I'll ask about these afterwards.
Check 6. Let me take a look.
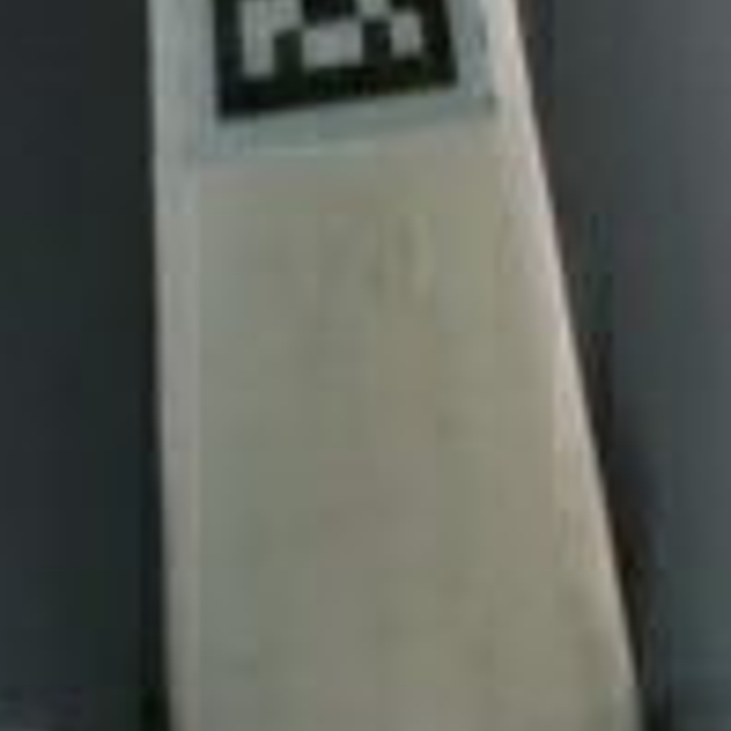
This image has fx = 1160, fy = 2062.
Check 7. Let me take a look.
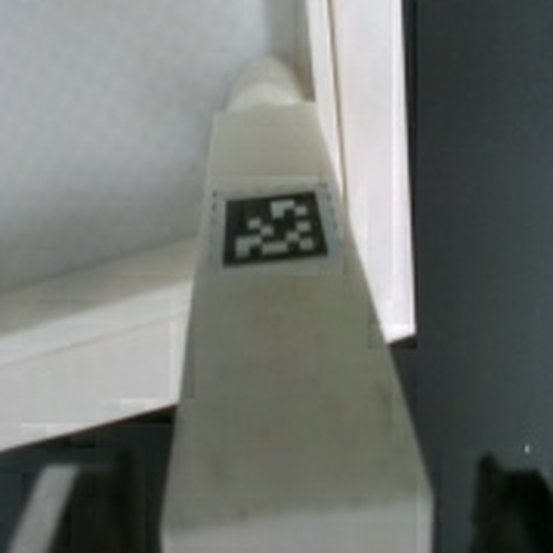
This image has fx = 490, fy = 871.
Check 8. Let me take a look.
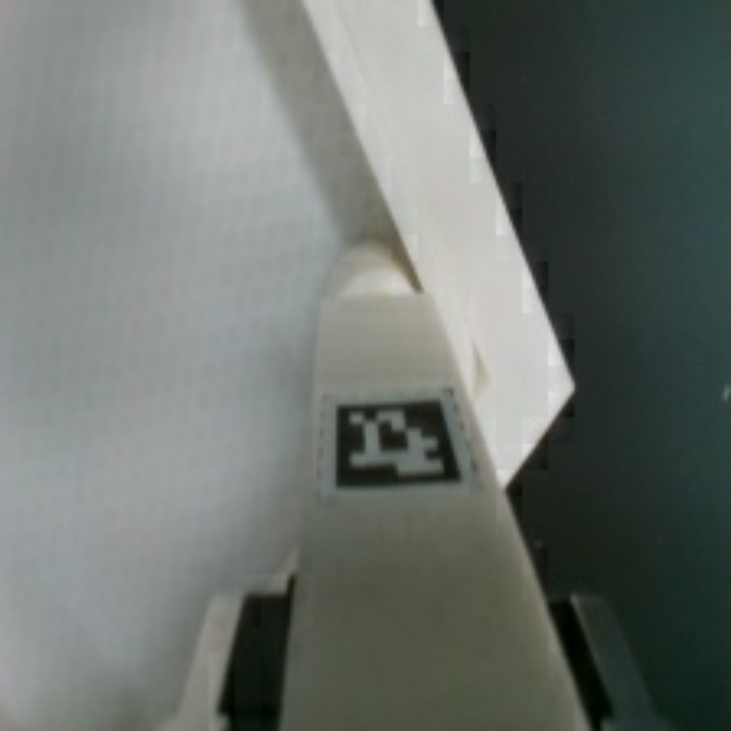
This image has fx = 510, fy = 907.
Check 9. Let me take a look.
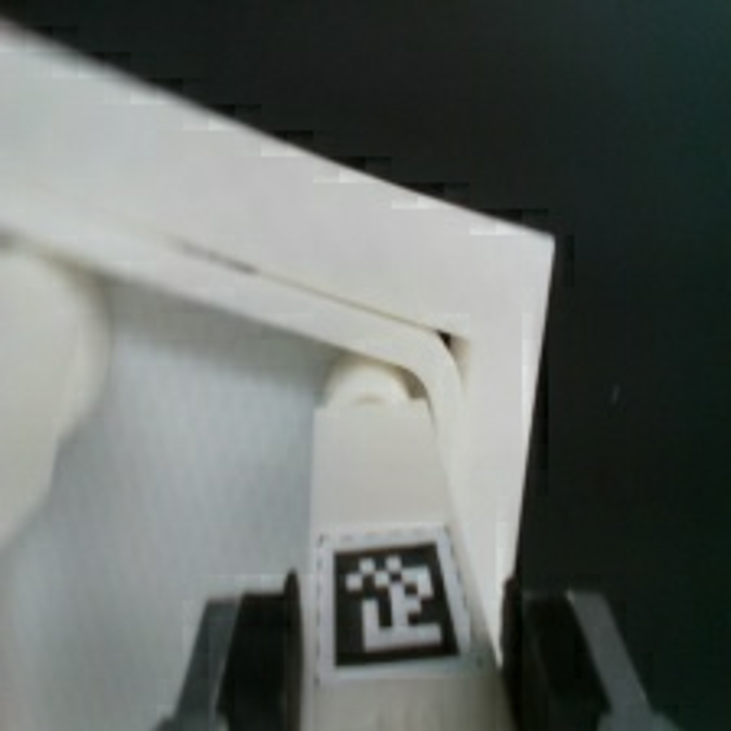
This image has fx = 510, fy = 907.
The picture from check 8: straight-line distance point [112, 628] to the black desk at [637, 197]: 8.3 in
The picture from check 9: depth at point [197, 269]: 5.7 in
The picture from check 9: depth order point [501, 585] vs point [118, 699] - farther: Point [118, 699]
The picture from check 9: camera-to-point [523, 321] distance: 6.0 in
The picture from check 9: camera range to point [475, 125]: 6.8 in
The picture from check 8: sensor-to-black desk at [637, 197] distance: 7.4 in
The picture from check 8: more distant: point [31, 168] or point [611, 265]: Point [611, 265]
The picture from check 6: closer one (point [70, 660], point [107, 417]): Point [107, 417]
